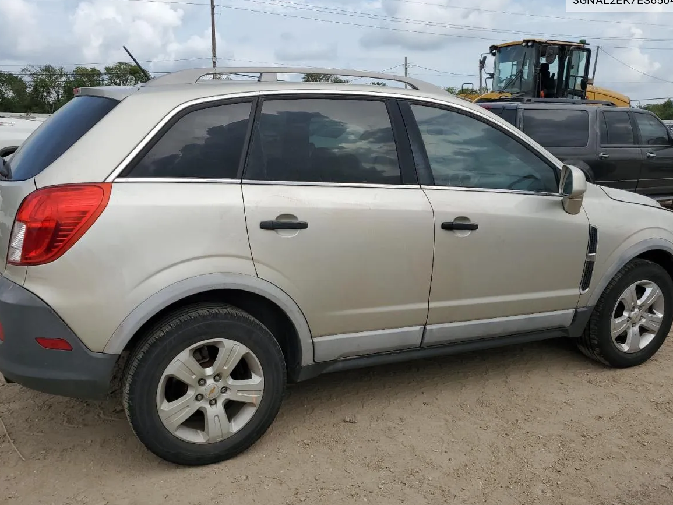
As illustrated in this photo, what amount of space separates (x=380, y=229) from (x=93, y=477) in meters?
1.81

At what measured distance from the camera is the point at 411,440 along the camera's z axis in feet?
10.5

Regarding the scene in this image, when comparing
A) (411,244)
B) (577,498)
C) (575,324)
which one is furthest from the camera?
(575,324)

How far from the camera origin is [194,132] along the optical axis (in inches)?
112

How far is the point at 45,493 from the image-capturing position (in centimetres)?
271

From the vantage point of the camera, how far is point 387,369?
13.4ft

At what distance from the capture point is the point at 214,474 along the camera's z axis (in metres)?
2.87

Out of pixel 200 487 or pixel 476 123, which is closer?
pixel 200 487

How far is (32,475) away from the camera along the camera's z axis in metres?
2.84

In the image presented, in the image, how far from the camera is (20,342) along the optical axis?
8.48 feet

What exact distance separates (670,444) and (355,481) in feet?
5.45

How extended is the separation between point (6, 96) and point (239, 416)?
60.7 metres

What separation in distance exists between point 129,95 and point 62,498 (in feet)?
6.01

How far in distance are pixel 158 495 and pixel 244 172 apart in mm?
1514

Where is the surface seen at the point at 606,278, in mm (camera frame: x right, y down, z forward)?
(1693, 165, 3891)

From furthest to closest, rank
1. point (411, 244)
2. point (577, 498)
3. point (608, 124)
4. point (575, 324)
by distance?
point (608, 124) → point (575, 324) → point (411, 244) → point (577, 498)

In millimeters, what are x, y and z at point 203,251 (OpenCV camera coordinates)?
(-590, -2, 2734)

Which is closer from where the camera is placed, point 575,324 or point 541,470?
point 541,470

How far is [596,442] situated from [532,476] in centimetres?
52

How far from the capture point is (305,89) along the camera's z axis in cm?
318

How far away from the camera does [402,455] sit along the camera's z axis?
10.0ft

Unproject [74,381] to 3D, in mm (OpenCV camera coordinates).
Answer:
(-1127, 553, 2629)

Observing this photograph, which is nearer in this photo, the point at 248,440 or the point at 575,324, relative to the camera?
the point at 248,440
